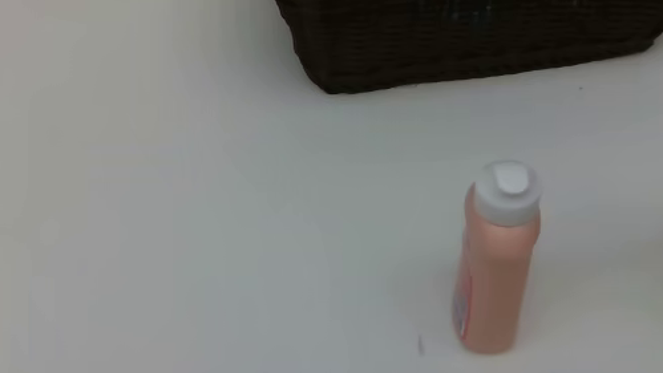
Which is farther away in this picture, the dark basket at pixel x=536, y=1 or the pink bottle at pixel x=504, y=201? the dark basket
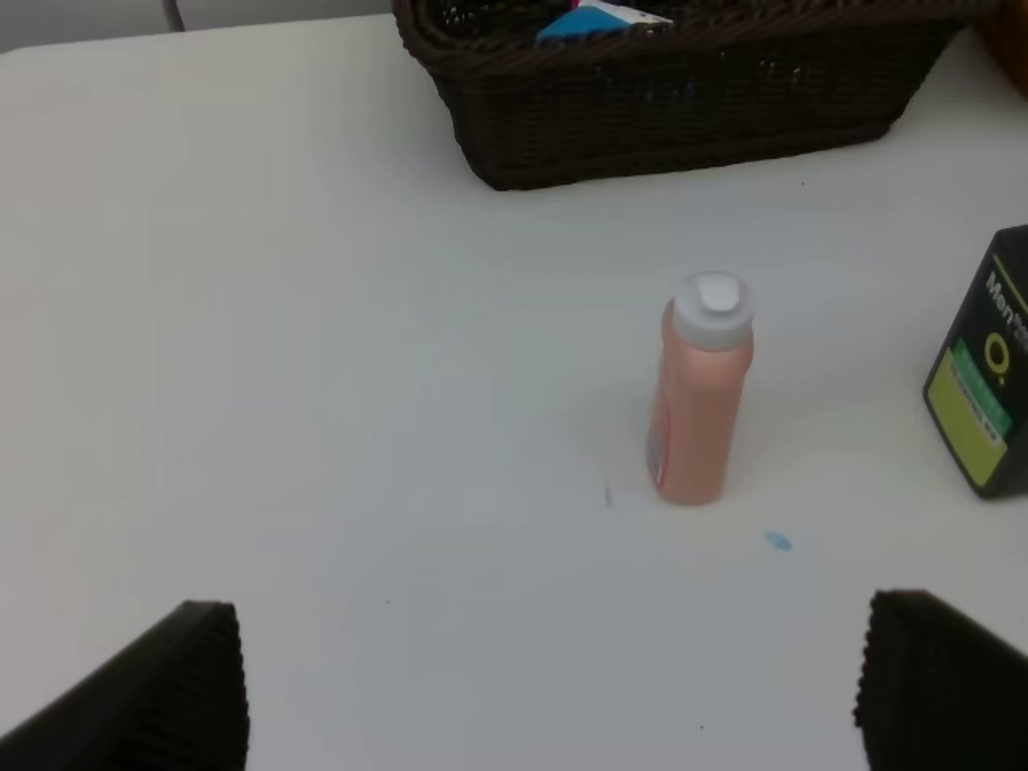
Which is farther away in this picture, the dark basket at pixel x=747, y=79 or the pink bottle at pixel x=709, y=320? the dark basket
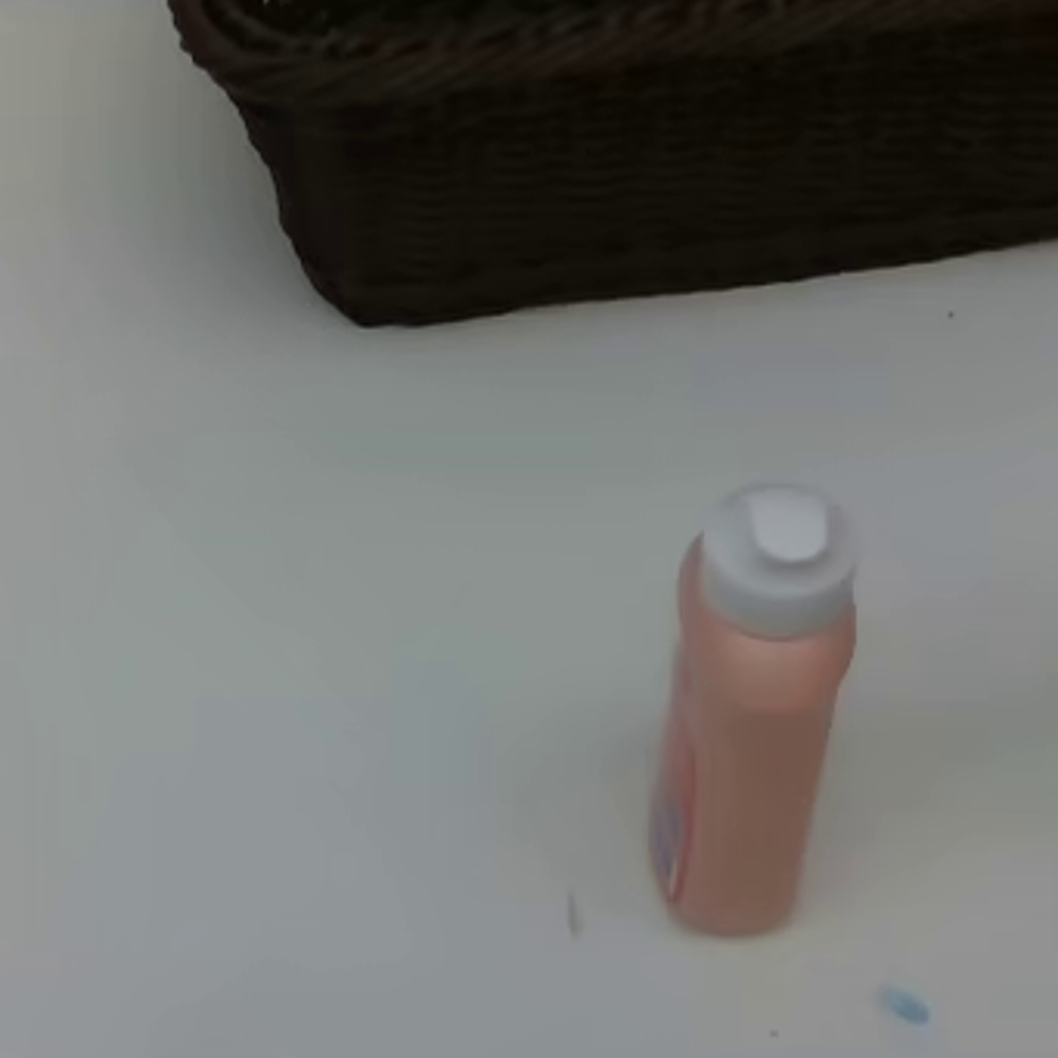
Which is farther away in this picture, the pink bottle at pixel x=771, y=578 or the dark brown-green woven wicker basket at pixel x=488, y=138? the dark brown-green woven wicker basket
